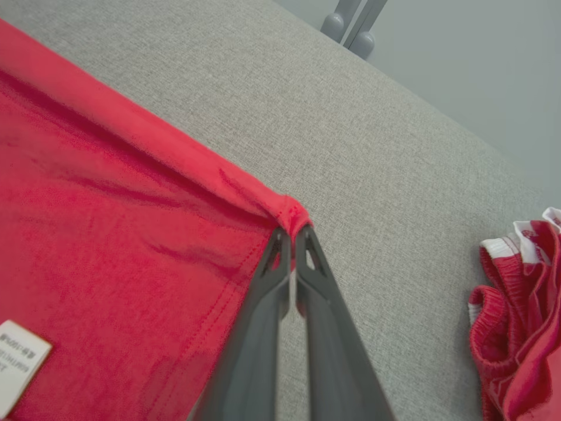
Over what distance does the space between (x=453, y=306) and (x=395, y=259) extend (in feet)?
0.18

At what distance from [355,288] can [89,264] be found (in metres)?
0.15

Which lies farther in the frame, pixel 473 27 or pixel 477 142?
pixel 473 27

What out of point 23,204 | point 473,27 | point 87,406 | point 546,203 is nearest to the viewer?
point 87,406

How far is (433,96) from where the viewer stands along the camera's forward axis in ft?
1.89

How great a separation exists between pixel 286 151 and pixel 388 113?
126 mm

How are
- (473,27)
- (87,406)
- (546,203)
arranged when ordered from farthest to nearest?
1. (473,27)
2. (546,203)
3. (87,406)

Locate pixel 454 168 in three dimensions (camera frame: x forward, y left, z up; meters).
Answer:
(0.267, -0.162, 0.039)

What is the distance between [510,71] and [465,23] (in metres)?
0.11

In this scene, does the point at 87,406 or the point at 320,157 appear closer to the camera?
the point at 87,406

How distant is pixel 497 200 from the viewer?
27.0cm

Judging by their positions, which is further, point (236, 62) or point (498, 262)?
point (236, 62)

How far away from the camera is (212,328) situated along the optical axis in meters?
0.14

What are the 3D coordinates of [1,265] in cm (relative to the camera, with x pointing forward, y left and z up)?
(12.8, 12.8, -2.5)

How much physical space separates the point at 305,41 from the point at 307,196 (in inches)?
6.80

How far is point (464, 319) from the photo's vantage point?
0.662ft

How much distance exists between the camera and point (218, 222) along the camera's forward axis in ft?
0.53

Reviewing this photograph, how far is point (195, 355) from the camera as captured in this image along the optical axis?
0.14 m

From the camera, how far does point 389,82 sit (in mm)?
303

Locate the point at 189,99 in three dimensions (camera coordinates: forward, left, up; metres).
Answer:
(0.196, 0.063, 0.076)

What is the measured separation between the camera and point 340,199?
0.672ft

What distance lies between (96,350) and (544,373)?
22.4 cm

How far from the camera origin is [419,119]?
0.943 feet
